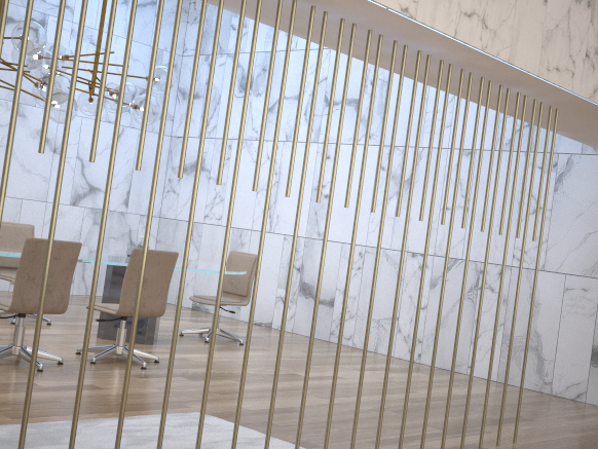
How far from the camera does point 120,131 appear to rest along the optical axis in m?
13.2

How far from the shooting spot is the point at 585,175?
9.41 m

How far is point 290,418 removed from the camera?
640 cm

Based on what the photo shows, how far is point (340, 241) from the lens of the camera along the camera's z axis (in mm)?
11478

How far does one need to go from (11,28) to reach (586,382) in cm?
822

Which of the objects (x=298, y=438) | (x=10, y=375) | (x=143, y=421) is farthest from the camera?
(x=10, y=375)

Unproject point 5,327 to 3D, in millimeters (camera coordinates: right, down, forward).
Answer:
(-2861, 1001, 8863)

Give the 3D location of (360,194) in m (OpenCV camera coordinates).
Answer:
(0.34, -0.17, 5.05)

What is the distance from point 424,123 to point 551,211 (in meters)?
1.96

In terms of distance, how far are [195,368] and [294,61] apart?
562 cm

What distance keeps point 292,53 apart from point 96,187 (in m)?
3.39

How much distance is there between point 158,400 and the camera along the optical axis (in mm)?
6407

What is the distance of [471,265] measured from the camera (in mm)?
10202

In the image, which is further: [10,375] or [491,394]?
[491,394]

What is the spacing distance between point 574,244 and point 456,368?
194 cm

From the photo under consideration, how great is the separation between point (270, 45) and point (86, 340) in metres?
9.36

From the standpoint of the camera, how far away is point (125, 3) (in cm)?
1305

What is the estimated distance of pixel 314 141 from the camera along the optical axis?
11932mm

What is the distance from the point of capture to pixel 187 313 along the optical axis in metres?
12.4

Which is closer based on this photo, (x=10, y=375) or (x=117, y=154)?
(x=10, y=375)

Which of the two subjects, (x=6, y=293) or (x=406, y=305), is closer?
(x=406, y=305)

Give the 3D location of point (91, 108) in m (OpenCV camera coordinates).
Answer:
(-2.10, -1.18, 9.17)

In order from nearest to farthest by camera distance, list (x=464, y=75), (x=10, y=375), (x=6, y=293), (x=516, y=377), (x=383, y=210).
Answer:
1. (x=383, y=210)
2. (x=464, y=75)
3. (x=10, y=375)
4. (x=516, y=377)
5. (x=6, y=293)
